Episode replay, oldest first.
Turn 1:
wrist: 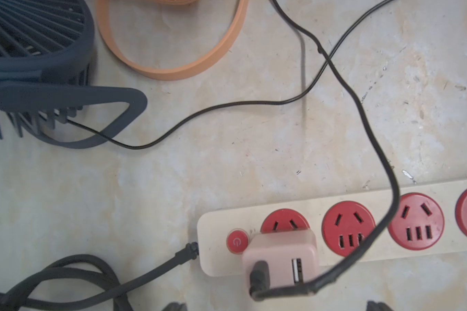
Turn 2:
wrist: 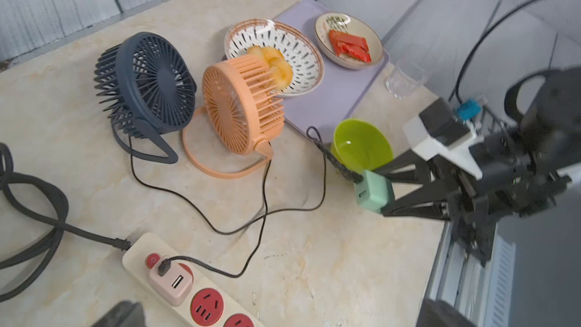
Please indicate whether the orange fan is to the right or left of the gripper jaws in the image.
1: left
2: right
1
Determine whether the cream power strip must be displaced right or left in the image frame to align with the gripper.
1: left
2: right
2
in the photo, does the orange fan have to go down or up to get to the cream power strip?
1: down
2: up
1
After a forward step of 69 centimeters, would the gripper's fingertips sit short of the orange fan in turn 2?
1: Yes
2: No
2
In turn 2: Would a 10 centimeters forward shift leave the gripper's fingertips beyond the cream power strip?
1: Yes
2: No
2
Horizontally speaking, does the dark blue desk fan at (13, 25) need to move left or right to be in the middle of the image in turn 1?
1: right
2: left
1
